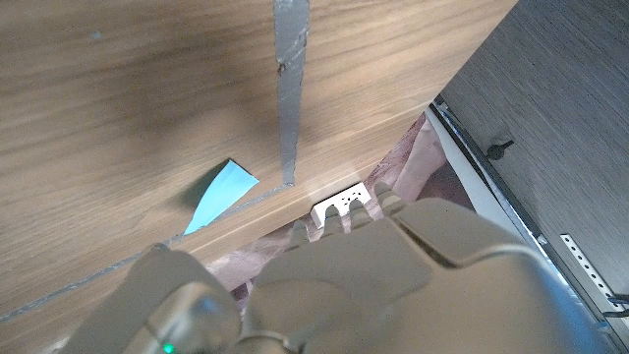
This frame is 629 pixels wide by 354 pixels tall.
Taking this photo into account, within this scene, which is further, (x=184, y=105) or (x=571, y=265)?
(x=571, y=265)

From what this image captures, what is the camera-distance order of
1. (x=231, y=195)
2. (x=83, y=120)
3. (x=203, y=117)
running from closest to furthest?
(x=83, y=120) → (x=203, y=117) → (x=231, y=195)

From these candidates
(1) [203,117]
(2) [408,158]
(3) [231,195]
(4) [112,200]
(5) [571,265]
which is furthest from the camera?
(5) [571,265]

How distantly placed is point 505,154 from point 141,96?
2.092 meters

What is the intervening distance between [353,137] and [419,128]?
1.375ft

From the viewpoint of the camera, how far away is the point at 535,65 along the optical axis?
120.5cm

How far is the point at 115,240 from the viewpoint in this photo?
0.209 metres

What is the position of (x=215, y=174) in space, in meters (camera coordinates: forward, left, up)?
(0.196, 0.084, 0.006)

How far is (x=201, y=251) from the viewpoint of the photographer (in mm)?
395

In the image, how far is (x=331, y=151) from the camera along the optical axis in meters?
0.289

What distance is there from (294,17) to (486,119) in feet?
6.577

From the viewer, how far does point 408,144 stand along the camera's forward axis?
612 mm

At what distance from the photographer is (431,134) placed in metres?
0.606

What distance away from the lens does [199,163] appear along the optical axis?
0.560ft

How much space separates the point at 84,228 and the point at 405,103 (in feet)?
1.097

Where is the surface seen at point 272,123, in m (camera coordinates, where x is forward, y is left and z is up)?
(0.173, 0.029, 0.042)

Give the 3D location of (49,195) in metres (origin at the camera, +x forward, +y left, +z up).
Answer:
(0.126, 0.149, -0.007)

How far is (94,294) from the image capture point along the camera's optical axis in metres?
0.312

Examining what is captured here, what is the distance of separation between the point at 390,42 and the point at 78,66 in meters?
0.174

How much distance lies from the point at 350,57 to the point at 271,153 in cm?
10.5

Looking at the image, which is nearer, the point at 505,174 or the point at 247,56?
the point at 247,56

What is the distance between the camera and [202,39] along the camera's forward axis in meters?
0.096

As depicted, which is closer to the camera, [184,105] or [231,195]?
[184,105]
